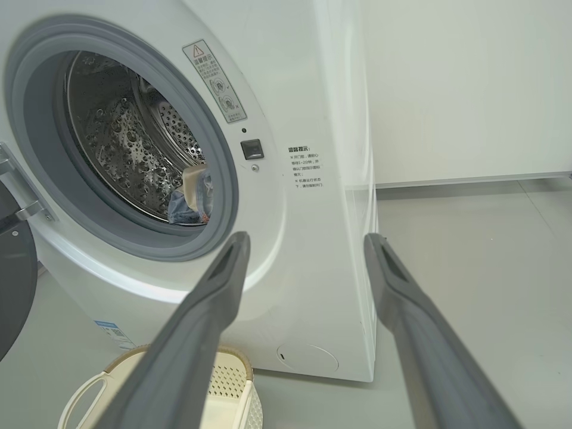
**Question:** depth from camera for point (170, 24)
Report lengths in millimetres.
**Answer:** About 244 millimeters.

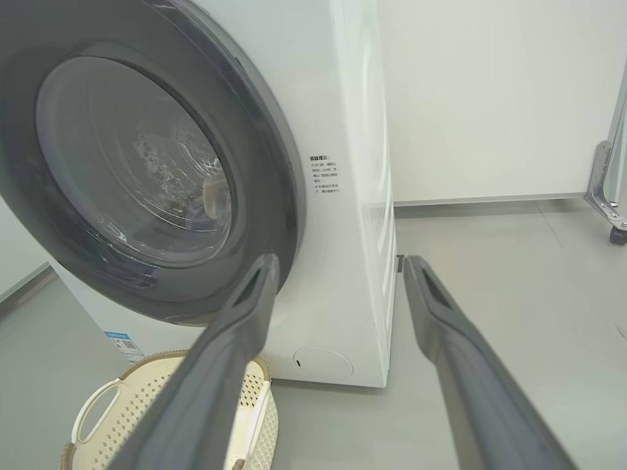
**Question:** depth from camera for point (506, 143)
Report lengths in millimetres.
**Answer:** About 804 millimeters.

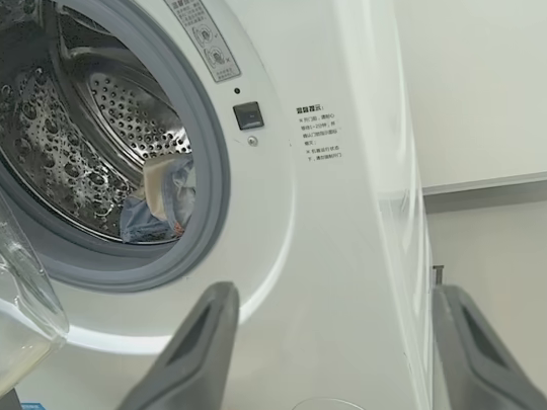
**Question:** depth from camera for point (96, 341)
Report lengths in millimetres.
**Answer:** About 551 millimeters.

